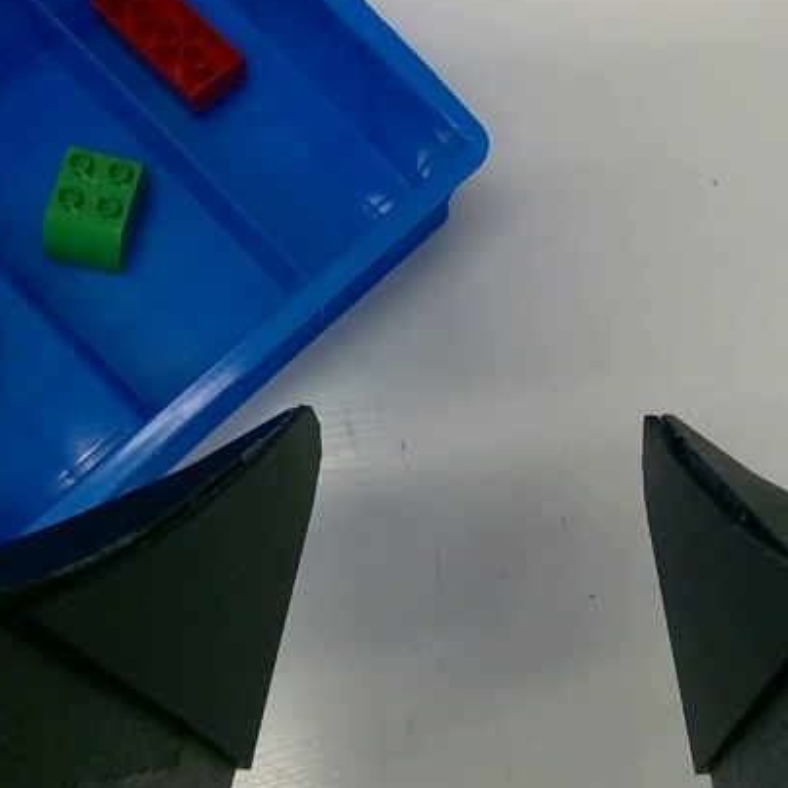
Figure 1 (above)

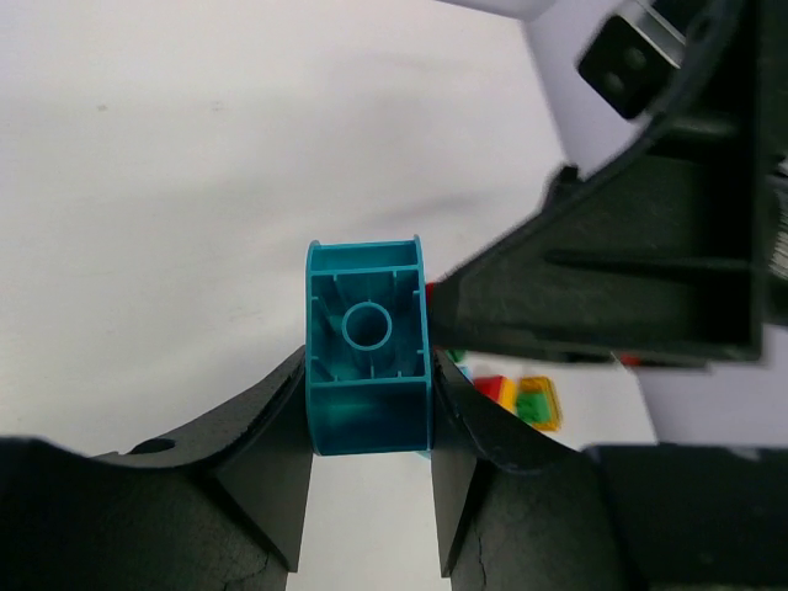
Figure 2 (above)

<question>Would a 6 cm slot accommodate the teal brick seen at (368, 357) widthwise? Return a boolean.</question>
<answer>True</answer>
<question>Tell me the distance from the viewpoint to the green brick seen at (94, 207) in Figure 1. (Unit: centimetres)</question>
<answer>32.5 cm.</answer>
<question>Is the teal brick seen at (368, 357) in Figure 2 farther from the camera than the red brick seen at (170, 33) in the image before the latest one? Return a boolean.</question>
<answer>False</answer>
